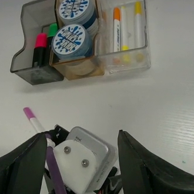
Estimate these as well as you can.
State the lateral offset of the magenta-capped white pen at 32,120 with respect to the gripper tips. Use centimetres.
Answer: 10 cm left
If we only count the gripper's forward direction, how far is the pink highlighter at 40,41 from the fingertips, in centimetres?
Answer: 33 cm
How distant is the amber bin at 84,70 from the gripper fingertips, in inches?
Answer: 10 in
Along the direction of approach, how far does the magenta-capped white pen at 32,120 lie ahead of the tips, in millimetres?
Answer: 177 mm
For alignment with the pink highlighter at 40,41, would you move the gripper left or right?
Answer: Left
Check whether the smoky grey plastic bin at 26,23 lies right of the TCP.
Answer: No
